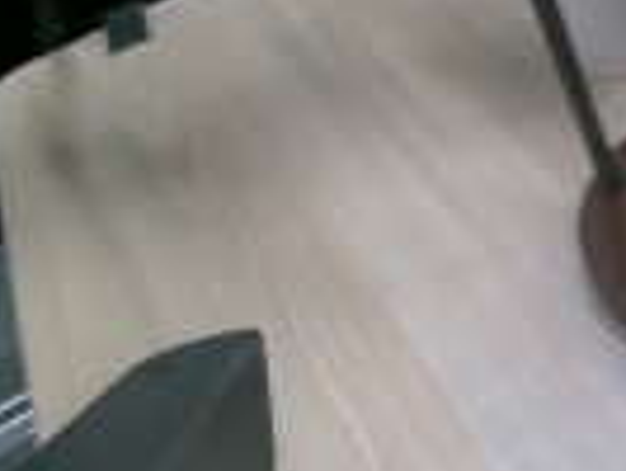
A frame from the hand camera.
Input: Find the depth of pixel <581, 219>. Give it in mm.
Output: 286
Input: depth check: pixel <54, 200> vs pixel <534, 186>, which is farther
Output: pixel <54, 200>
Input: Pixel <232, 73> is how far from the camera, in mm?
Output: 467
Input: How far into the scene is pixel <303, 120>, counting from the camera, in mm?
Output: 413
